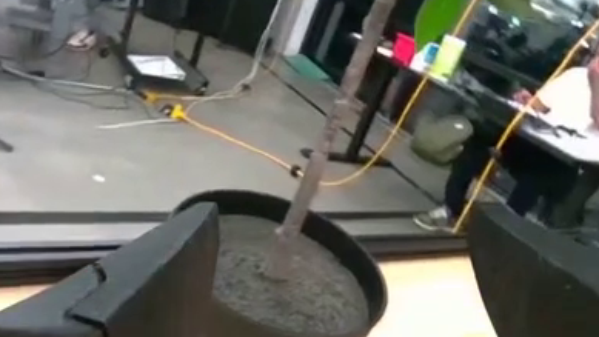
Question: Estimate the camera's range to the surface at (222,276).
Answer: The surface at (222,276) sits about 25.4 cm away.

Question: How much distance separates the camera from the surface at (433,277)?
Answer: About 50.0 cm from the camera.

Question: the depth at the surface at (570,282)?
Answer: The depth is 7.2 cm.

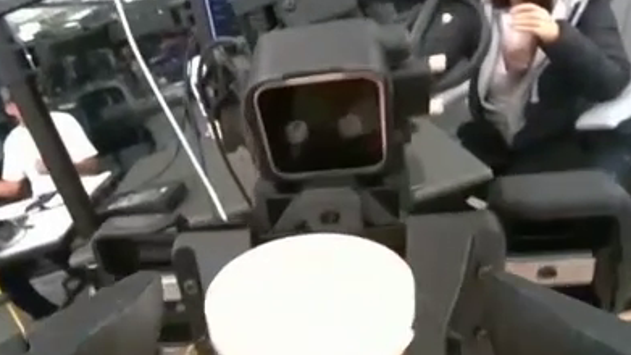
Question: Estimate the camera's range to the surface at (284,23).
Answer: The surface at (284,23) sits about 23.5 cm away.

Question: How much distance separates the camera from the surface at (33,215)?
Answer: About 207.5 cm from the camera.

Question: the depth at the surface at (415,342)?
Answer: The depth is 14.2 cm.

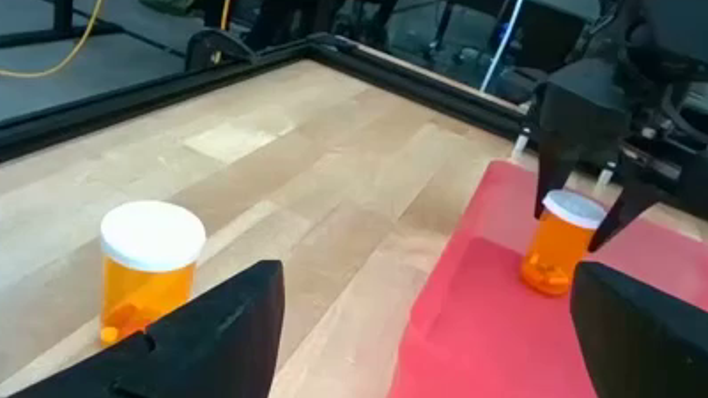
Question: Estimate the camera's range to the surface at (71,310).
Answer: The surface at (71,310) sits about 28.5 cm away.

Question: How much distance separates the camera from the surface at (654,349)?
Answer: About 7.7 cm from the camera.

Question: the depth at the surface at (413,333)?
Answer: The depth is 25.2 cm.

